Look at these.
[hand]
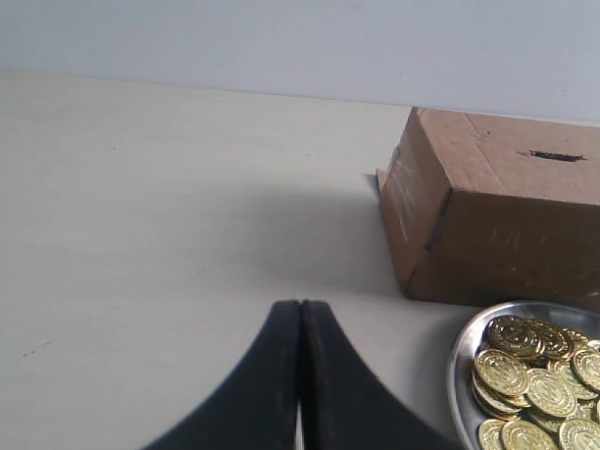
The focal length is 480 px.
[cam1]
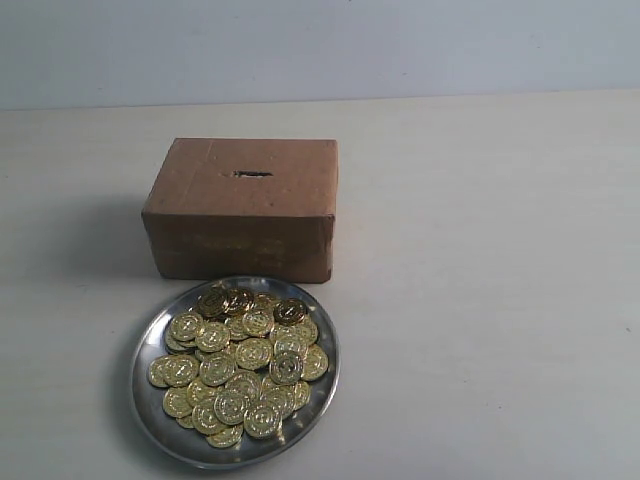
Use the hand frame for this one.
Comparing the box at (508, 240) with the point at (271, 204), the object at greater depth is the point at (271, 204).
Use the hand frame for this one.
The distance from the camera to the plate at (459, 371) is 32.2 centimetres.
